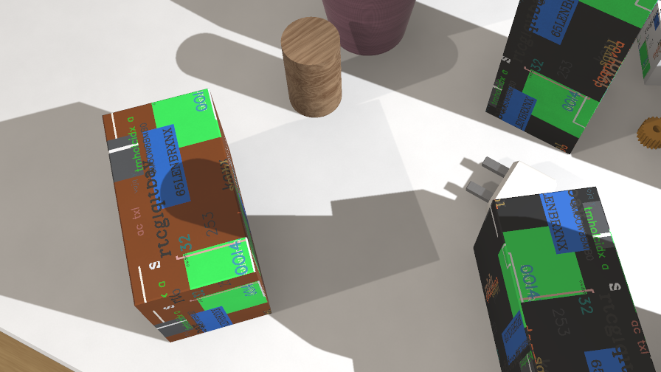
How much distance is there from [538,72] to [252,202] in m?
0.204

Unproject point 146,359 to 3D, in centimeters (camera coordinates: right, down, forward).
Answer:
(-11.4, 10.7, 44.0)

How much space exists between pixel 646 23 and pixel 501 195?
0.590 ft

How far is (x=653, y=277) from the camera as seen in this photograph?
1.484 ft

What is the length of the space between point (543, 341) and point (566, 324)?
1.5 cm

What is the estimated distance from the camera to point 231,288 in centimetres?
38.9

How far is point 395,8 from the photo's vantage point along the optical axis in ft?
1.573

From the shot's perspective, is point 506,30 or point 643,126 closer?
point 643,126

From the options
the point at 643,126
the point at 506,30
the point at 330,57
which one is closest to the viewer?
the point at 330,57

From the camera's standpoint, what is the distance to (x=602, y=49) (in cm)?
39.6

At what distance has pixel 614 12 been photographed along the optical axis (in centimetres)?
37.0

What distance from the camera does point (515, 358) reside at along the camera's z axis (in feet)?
1.287

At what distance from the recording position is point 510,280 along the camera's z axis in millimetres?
382

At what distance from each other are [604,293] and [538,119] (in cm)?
14.9

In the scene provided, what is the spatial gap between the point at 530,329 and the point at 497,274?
0.050m

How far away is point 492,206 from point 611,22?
116mm

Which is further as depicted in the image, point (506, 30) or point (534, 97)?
point (506, 30)

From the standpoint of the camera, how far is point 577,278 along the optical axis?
1.230 ft

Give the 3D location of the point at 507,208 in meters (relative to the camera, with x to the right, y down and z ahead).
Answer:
(0.098, 0.012, 0.394)

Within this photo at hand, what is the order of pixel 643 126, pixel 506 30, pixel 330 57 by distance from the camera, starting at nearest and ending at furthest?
pixel 330 57 → pixel 643 126 → pixel 506 30

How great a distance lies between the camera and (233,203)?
1.294 feet

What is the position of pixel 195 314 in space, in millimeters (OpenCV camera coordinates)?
(-78, 74, 411)
